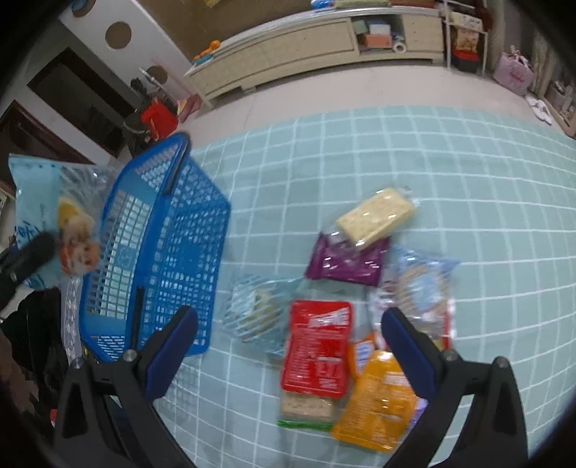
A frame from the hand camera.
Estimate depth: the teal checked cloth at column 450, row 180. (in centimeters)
20.4 centimeters
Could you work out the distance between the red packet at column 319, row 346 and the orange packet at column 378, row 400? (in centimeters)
7.5 centimeters
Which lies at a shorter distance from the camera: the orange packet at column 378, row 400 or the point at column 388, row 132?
the orange packet at column 378, row 400
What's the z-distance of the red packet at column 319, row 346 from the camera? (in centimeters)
18.1 centimeters
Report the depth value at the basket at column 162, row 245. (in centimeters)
18.2 centimeters
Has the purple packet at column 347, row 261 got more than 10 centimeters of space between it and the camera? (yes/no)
yes
